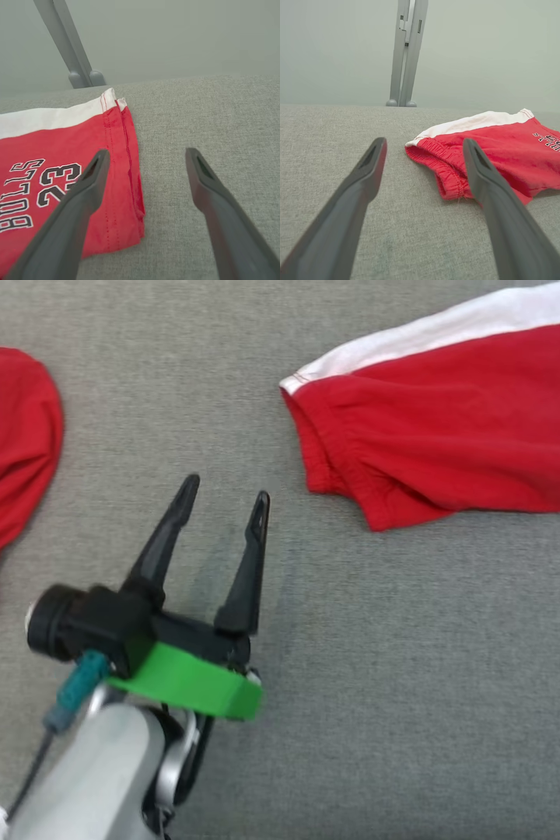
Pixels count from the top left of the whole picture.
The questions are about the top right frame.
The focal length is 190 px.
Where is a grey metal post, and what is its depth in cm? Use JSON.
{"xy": [411, 54], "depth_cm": 60.1}
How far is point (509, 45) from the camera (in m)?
0.663
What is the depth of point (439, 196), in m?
0.202
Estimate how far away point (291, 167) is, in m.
0.199
